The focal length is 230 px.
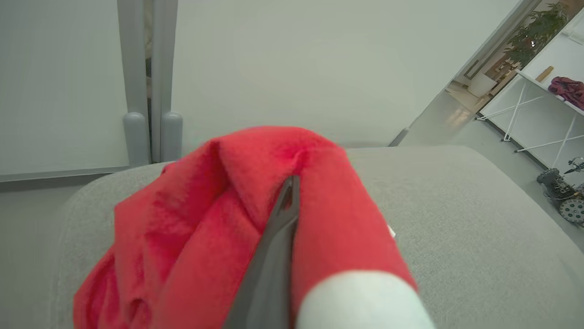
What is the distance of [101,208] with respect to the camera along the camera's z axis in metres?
0.216

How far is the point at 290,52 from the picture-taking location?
496mm

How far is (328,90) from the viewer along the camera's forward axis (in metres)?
0.632

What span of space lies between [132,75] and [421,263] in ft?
1.811

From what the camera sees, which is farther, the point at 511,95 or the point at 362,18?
the point at 511,95

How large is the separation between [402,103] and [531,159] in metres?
3.187

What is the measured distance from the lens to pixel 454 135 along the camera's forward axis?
2.277 metres

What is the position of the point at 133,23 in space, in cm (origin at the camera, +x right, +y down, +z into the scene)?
(-25.2, -22.5, 34.6)

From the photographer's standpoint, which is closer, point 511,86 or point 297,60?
point 297,60

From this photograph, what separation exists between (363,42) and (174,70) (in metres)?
0.447

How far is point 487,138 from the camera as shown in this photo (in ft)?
8.928

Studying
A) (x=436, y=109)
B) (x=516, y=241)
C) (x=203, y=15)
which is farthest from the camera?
(x=436, y=109)

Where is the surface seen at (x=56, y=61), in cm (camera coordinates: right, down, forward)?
(-37.0, -16.1, 33.1)

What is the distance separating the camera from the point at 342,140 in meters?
0.861

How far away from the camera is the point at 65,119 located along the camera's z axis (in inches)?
15.68

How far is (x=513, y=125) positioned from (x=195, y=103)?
3.915 m

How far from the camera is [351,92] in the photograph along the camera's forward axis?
2.225 feet

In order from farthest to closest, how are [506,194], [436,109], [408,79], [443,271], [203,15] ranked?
[436,109], [408,79], [506,194], [203,15], [443,271]

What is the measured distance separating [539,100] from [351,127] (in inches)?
131.89

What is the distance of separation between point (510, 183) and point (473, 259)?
1.656 feet

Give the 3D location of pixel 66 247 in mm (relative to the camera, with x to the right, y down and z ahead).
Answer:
(-203, 75, 193)

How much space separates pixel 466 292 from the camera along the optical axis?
278mm
